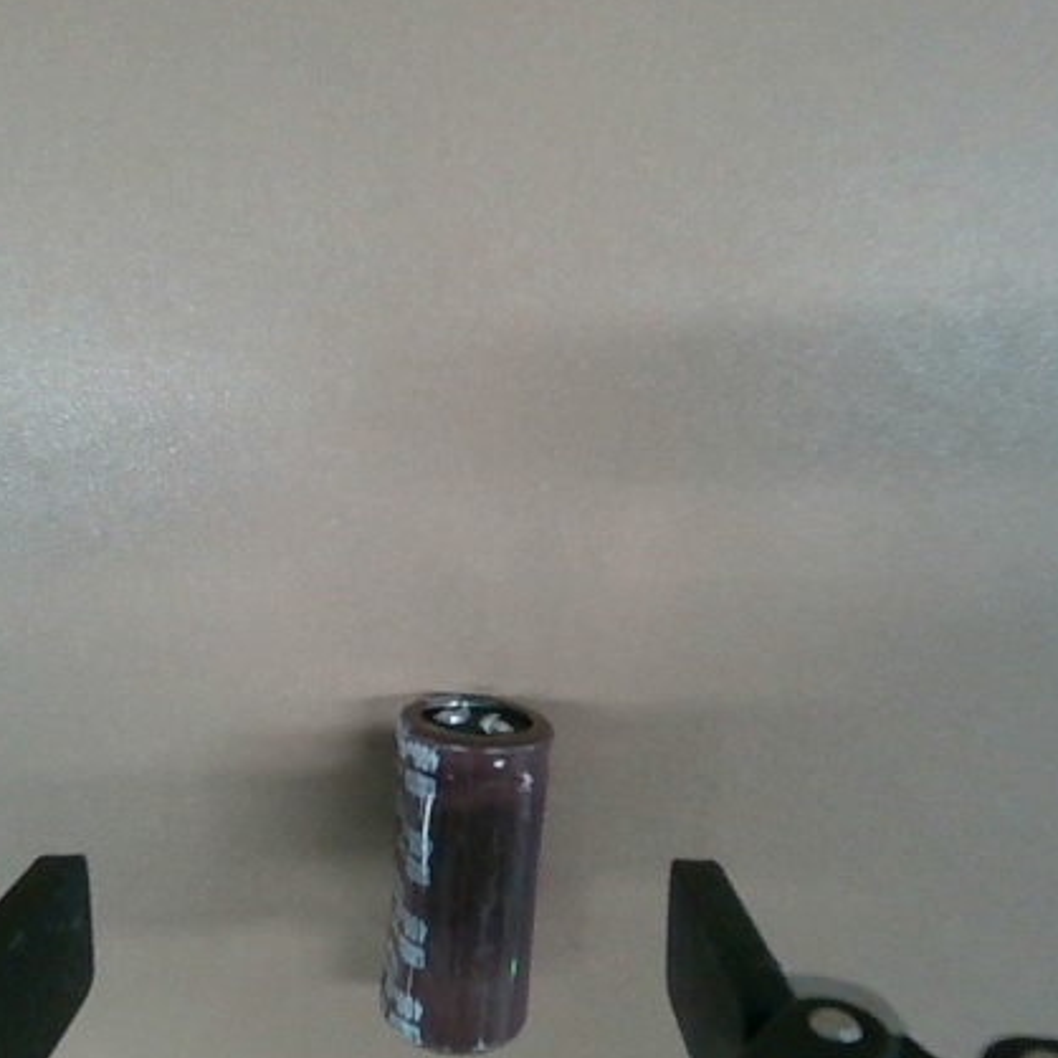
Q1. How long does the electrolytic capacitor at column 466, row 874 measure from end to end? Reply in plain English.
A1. From one end to the other, the electrolytic capacitor at column 466, row 874 is roughly 6.7 centimeters.

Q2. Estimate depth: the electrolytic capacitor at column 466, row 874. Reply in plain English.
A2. The camera sees the electrolytic capacitor at column 466, row 874 at a depth of 17.7 centimeters.

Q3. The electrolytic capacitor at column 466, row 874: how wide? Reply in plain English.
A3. The true width of the electrolytic capacitor at column 466, row 874 is 2.6 centimeters.

